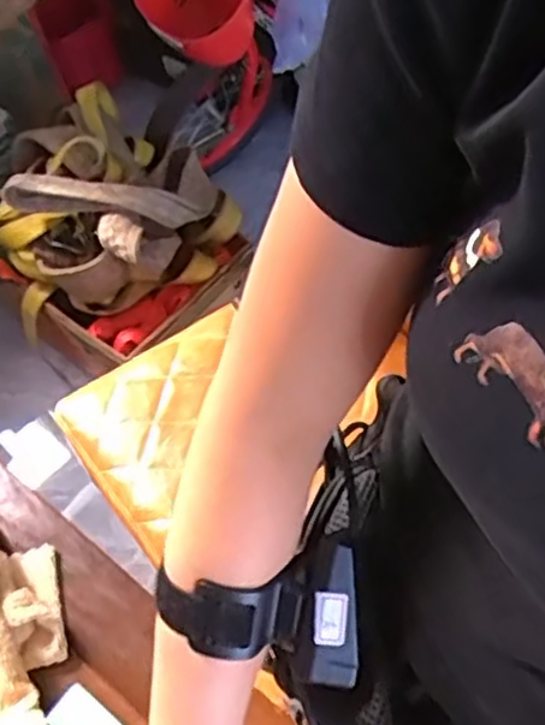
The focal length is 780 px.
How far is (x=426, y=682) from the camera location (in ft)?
1.25

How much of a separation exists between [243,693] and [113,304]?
1.09 meters

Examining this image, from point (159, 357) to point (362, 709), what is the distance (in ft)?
2.37

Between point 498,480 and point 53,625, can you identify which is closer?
point 498,480

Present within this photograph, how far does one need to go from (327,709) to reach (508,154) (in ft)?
0.95

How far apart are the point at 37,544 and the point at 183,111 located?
3.711 feet

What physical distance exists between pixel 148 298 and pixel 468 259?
1.21 metres

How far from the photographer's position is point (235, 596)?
36.6 centimetres

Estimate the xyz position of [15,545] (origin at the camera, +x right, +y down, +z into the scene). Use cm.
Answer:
(-21.4, 15.1, 66.2)

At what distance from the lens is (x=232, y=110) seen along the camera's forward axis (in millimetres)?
1657

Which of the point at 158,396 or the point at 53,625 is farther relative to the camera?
the point at 158,396

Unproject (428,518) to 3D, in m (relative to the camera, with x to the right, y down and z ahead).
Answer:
(0.076, 0.076, 0.380)

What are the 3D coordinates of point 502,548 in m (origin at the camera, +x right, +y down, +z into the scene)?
(0.078, 0.063, 0.266)

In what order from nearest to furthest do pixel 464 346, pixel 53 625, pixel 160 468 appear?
pixel 464 346 < pixel 53 625 < pixel 160 468

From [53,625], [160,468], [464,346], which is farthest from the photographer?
[160,468]

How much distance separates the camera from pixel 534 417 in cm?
22.4

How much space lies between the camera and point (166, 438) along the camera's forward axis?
3.243 feet

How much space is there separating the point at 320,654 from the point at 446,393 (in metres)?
0.18

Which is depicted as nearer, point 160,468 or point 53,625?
point 53,625

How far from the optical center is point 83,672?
0.60 m

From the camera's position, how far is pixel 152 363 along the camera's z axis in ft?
3.45

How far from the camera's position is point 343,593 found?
37.9 centimetres

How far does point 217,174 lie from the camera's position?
1.81 metres
